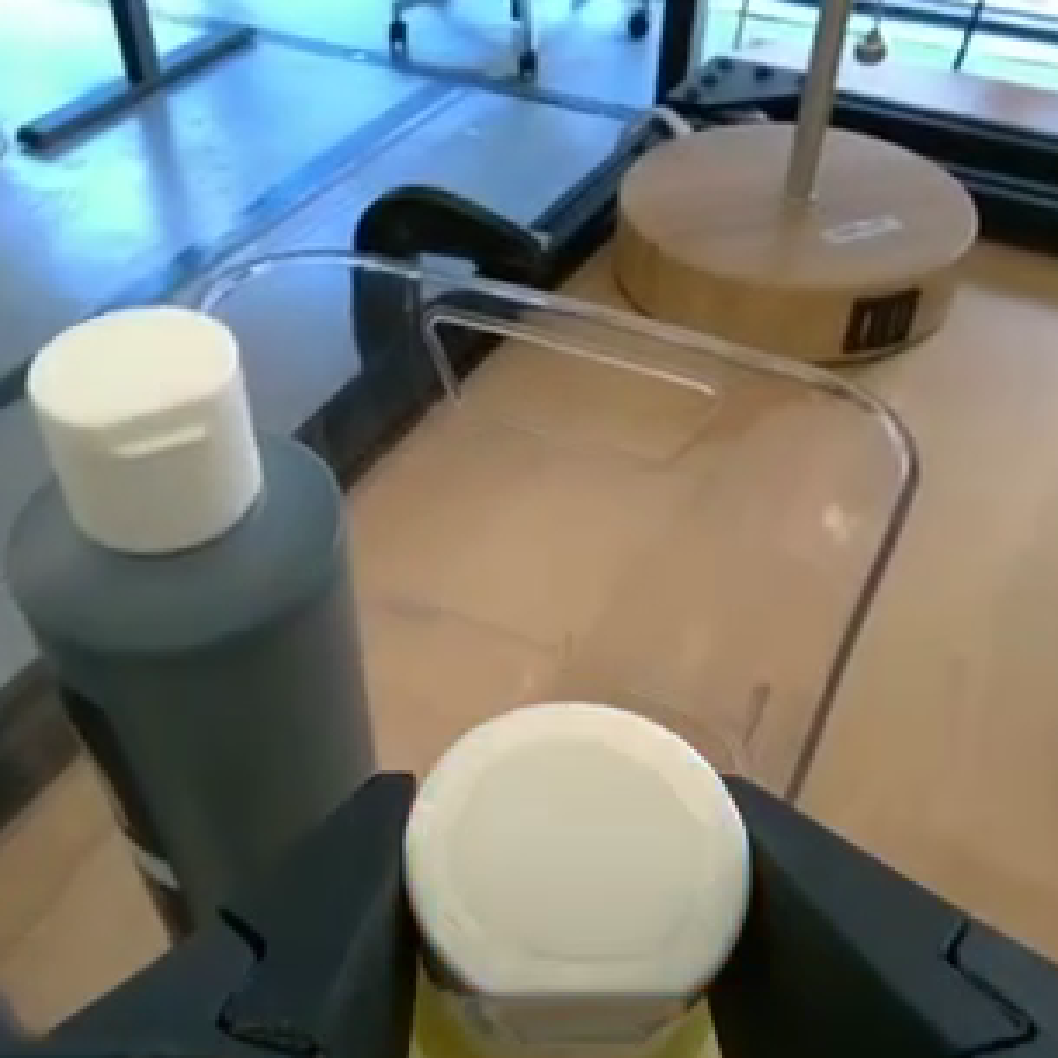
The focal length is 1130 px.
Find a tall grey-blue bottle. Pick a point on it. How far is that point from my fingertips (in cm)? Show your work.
Where the fingertips would meet: pixel (551, 825), depth ~ 11.0 cm
Tall grey-blue bottle: pixel (178, 570), depth ~ 15.2 cm
Ahead = object depth - fingertip depth = 15.2 - 11.0 = 4.2 cm
Right of the fingertips ~ -4.6 cm
Down from the fingertips ~ -2.7 cm
Straight-line distance = sqrt(ahead**2 + right**2 + down**2) = sqrt(4.2**2 + (-4.6)**2 + (-2.7)**2) = 6.8 cm
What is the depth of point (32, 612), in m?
0.153
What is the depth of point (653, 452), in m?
0.390
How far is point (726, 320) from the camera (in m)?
0.421
